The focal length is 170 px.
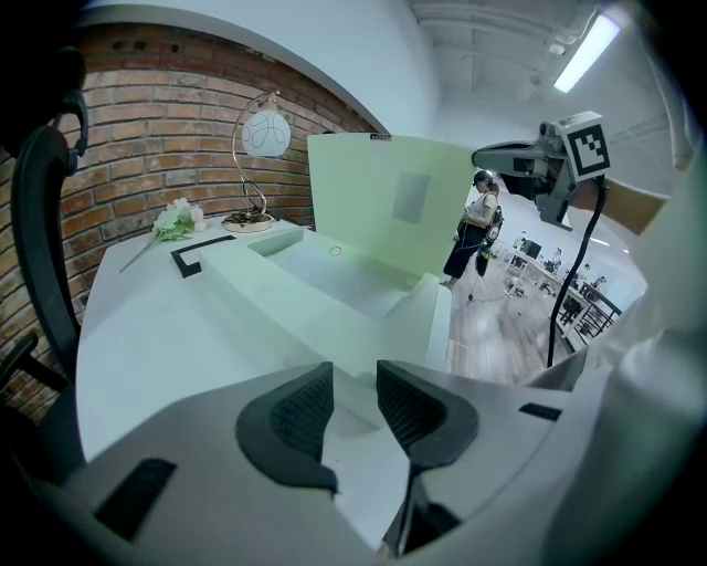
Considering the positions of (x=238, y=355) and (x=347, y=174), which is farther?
(x=347, y=174)

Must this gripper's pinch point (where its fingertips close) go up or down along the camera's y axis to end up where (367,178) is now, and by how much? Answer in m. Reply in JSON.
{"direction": "up", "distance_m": 0.245}

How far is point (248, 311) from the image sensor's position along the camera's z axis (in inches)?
5.90

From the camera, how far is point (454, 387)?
0.067 m

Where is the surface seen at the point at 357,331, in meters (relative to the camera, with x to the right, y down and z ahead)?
(0.003, 0.041, 0.136)

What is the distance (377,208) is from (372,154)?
9.8 centimetres

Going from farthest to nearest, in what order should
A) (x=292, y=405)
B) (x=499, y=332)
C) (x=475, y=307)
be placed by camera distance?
(x=475, y=307) → (x=499, y=332) → (x=292, y=405)

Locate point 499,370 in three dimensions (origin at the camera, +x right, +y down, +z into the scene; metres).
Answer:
(1.211, 0.733, 1.021)

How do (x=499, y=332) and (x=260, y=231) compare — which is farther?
(x=499, y=332)

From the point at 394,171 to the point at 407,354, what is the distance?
277 millimetres

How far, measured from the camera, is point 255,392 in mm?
67

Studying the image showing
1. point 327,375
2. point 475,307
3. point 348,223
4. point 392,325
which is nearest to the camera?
point 327,375

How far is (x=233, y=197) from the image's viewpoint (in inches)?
21.58

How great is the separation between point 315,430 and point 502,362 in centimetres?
177.8

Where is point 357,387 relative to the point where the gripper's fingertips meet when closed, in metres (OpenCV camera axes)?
(-0.005, 0.025, 0.003)

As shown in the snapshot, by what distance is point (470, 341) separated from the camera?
50.07 inches

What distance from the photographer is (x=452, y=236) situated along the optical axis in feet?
0.851

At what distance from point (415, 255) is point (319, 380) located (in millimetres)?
281

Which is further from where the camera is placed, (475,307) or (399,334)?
(475,307)

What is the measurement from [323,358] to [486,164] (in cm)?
30.1

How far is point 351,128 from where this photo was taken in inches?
34.85

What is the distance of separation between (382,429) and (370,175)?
0.357 meters

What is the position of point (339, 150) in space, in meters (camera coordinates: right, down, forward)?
(-0.027, -0.251, 0.268)

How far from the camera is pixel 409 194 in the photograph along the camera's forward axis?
258mm

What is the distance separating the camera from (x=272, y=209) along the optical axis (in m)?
0.738

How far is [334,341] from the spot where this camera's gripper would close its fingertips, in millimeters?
28

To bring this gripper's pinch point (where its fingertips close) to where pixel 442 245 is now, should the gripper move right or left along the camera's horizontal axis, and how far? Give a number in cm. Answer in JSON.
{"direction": "right", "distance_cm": 15.1}
